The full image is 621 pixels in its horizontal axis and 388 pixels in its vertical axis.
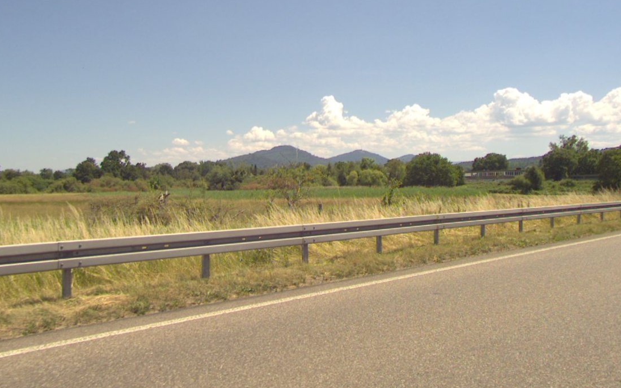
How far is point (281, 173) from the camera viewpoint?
2553 centimetres

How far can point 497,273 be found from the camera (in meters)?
9.22

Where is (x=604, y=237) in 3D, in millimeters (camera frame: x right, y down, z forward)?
(7034, 993, 14800)

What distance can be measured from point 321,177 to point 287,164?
163 centimetres

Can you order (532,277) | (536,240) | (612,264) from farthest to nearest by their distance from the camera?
(536,240) → (612,264) → (532,277)

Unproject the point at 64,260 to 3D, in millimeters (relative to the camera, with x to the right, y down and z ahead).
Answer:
(-2753, 720, 6033)

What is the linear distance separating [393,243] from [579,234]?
518 centimetres

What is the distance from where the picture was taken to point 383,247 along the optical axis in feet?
37.6

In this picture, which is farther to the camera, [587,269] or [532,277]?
[587,269]

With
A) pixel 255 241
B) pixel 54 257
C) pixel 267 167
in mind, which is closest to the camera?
pixel 54 257

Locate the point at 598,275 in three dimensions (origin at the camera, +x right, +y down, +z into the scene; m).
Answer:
(4.25, 1.17, 9.14)

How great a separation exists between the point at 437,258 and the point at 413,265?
871mm

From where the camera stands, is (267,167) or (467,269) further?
(267,167)

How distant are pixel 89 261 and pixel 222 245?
77.0 inches

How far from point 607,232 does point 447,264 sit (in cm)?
827

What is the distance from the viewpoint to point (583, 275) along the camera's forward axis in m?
9.05

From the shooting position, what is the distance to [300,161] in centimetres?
2587

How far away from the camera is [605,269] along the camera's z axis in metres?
9.64

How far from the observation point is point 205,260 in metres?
9.44

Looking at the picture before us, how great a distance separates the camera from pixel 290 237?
8.72 m

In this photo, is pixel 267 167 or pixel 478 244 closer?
pixel 478 244

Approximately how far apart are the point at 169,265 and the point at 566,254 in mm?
7462

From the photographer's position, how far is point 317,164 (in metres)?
26.3
